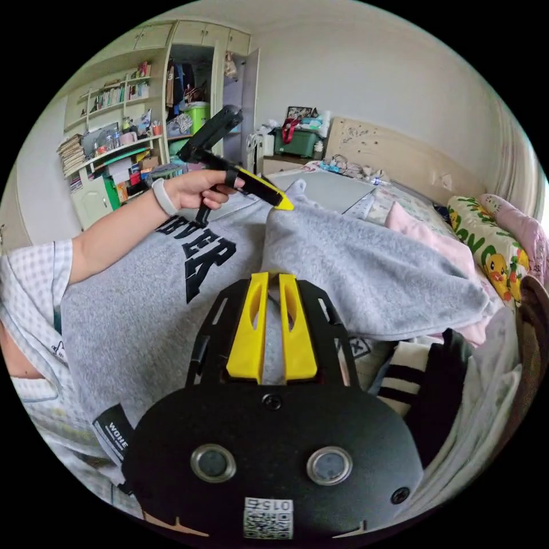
Question: Please give distance of the point at <285, 134> from the point at <338, 163>. (Unit: m) Roughly is fine. Tell me briefly.
Answer: They're about 0.9 metres apart.

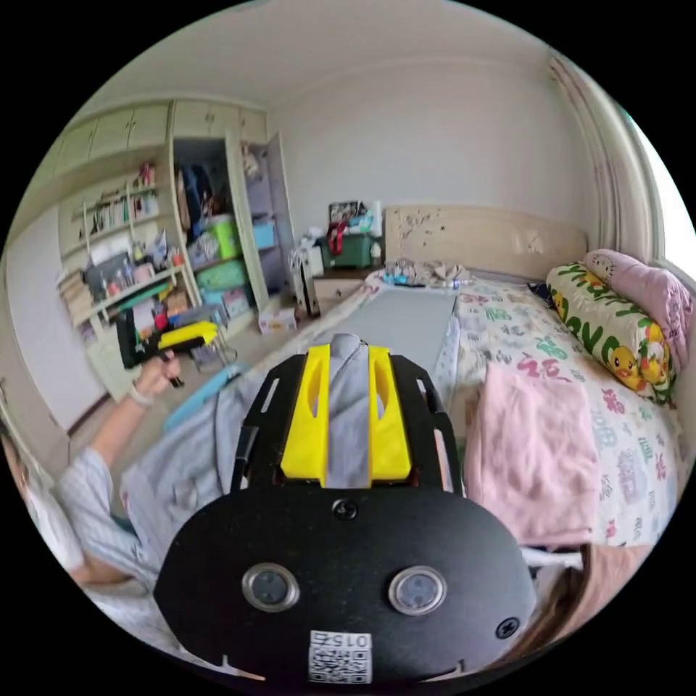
Question: Please give distance of the point at <465, 199> from the point at <309, 241>. (Unit: m) Roughly is fine. Tell me briefly.
Answer: They're about 1.8 metres apart.

